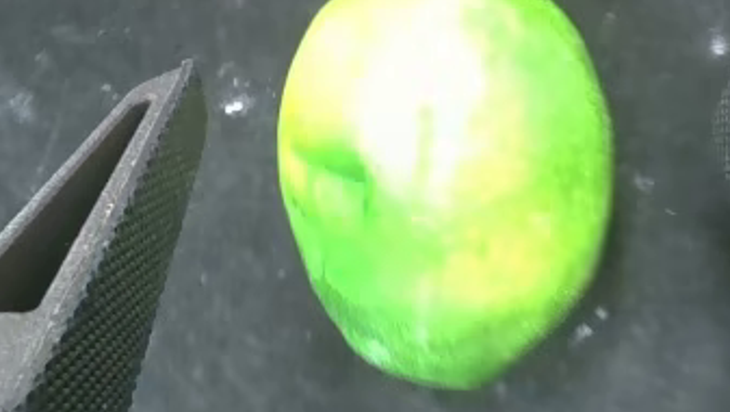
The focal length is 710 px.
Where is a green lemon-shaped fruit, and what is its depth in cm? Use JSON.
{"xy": [447, 146], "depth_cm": 11.1}
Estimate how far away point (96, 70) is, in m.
0.18
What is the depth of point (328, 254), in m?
0.12
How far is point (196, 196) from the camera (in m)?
0.17
